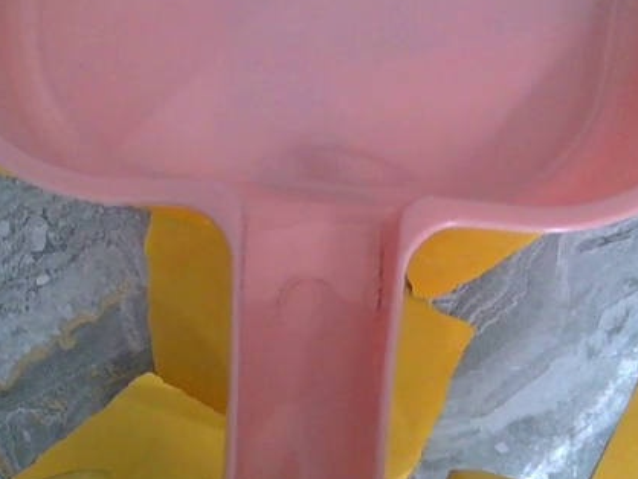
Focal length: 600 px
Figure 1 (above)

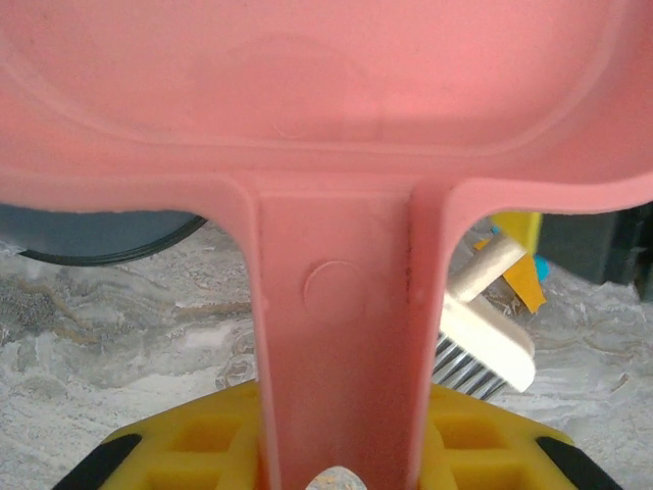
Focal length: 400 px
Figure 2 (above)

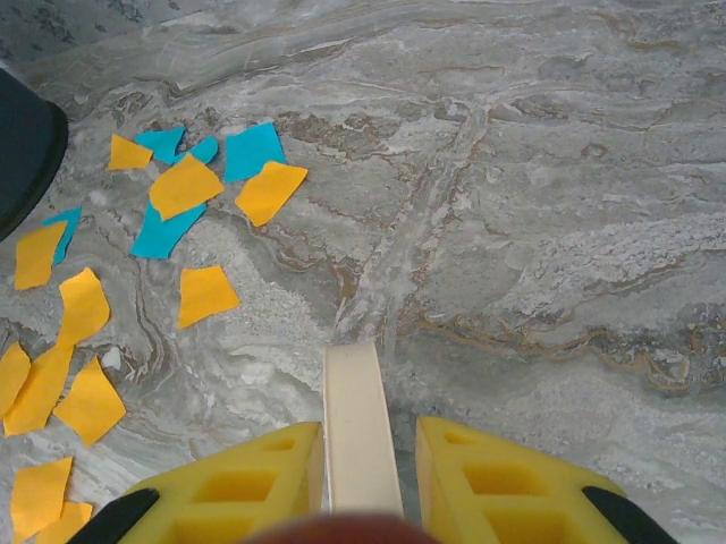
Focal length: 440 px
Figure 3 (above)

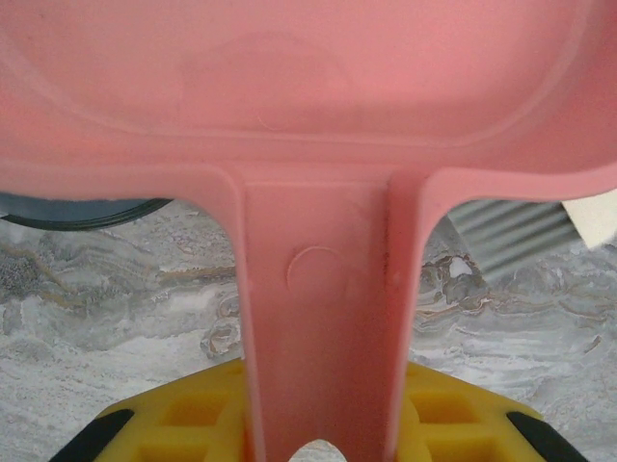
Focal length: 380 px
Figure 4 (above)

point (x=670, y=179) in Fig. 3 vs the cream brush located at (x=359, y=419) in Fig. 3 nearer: The cream brush located at (x=359, y=419) in Fig. 3
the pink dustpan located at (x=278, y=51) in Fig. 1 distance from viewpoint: 0.12 meters
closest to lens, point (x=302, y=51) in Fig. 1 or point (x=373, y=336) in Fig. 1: Point (x=373, y=336) in Fig. 1
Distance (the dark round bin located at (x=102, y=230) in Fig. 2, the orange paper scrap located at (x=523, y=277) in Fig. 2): 0.35 meters
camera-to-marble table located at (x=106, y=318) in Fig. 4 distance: 0.27 meters
